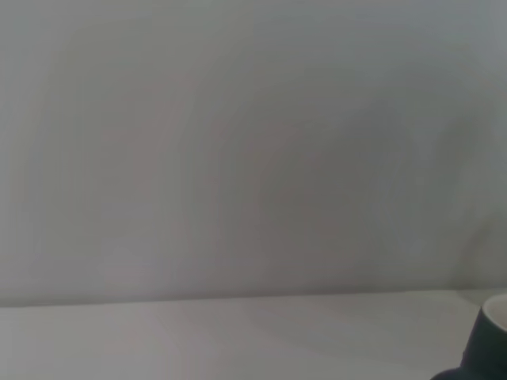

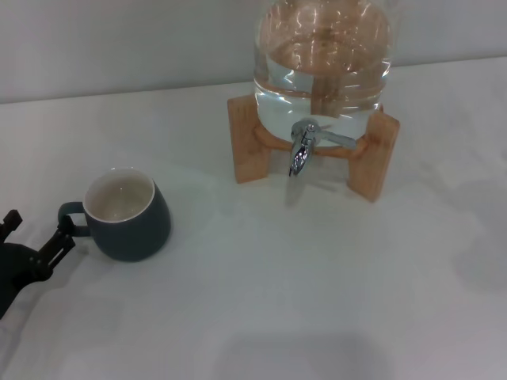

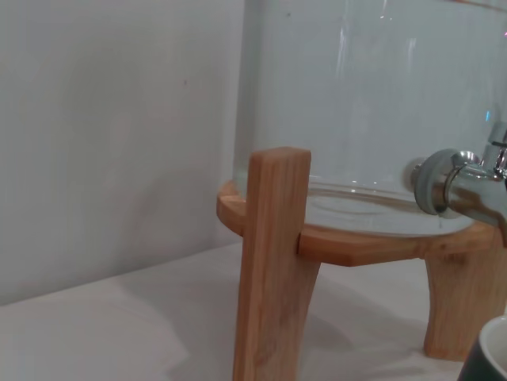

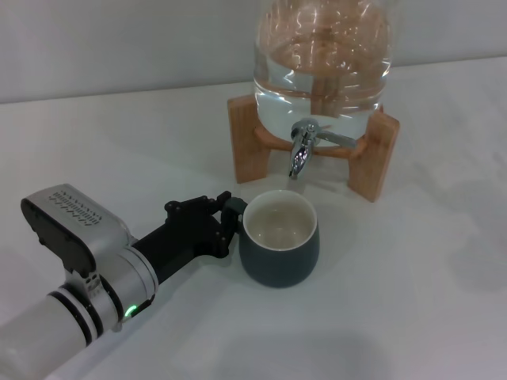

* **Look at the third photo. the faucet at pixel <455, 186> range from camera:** 22 cm
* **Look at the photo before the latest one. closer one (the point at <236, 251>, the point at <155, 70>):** the point at <155, 70>
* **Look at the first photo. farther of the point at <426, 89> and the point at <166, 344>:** the point at <426, 89>
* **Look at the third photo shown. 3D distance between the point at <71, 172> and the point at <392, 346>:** 27 cm
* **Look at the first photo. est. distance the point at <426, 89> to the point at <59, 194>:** 36 cm
